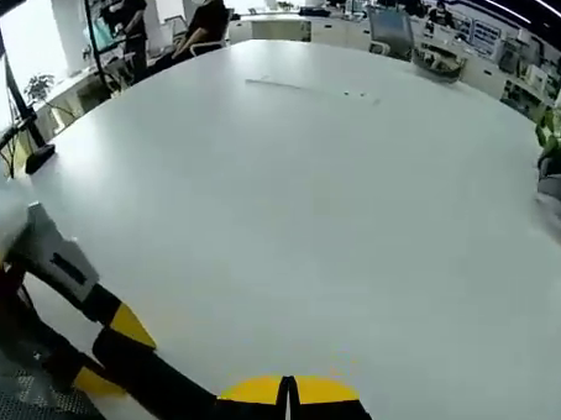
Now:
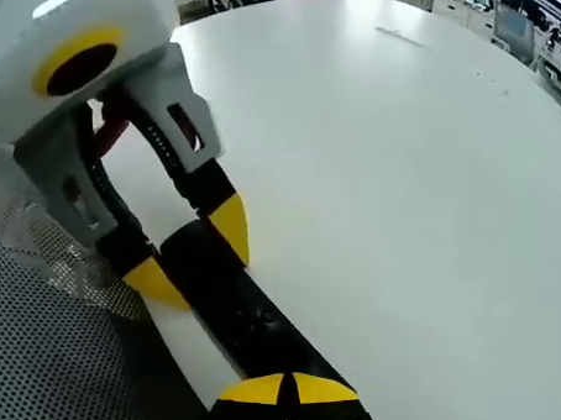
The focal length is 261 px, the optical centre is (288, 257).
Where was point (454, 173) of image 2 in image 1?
[319, 212]
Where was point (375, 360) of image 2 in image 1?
hidden
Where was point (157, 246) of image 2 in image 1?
[88, 351]
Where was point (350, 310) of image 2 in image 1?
[241, 372]
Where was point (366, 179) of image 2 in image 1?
[234, 252]
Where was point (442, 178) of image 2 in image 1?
[307, 222]
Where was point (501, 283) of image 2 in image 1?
[387, 298]
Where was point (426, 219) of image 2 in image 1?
[295, 269]
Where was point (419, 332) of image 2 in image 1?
[309, 372]
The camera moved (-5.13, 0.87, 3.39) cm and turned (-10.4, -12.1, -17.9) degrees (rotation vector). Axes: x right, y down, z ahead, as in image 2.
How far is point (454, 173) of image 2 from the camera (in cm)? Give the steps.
Match in image 1: (319, 212)
Lens distortion: too large to triangulate
Depth ≈ 19.3 cm
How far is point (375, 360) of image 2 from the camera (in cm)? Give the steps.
Match in image 1: hidden, so can't triangulate
Depth ≈ 13.9 cm
